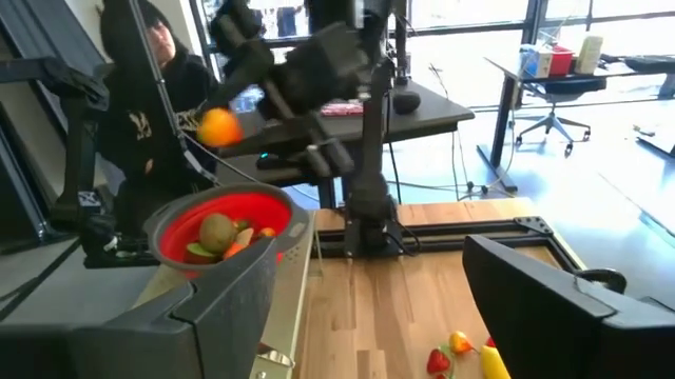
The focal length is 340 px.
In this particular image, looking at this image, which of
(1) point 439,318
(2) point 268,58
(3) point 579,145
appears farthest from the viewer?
(3) point 579,145

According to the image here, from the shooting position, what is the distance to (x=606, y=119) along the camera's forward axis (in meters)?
3.290

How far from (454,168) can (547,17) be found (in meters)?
1.817

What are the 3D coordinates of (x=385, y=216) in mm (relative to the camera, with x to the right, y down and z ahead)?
(87, 56, 720)

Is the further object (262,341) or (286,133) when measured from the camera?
(262,341)

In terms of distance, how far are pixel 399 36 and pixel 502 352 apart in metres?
1.420

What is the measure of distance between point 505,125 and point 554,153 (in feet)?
2.351

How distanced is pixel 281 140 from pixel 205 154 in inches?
17.85

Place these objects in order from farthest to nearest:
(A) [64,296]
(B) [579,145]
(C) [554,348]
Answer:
(B) [579,145]
(A) [64,296]
(C) [554,348]

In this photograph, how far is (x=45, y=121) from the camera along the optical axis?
2323 millimetres

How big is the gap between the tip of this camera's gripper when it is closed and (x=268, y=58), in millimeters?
232

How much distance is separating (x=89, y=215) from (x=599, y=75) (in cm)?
253.7

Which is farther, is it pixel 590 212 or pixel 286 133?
pixel 590 212

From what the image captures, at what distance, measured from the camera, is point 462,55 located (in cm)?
347.3

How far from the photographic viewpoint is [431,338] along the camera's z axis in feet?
1.823

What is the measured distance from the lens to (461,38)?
341.0cm

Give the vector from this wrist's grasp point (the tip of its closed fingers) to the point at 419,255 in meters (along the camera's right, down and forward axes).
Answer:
(0.150, 0.121, 0.618)

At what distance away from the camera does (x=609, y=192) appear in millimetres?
2370

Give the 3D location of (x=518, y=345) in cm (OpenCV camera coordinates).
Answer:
(4.1, 3.7, 8.0)

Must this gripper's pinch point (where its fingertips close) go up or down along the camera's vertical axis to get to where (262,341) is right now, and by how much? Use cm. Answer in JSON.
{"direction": "down", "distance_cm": 16.1}

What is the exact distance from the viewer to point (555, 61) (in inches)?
77.91

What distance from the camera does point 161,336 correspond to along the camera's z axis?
4.9 centimetres

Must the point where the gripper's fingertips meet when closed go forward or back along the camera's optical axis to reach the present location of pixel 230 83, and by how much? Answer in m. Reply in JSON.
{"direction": "forward", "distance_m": 0.165}

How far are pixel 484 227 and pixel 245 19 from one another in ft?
2.161

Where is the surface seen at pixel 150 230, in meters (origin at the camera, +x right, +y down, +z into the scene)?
(-0.266, 0.055, 0.466)

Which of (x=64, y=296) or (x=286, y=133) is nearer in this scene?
(x=286, y=133)

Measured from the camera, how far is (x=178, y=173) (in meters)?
0.628
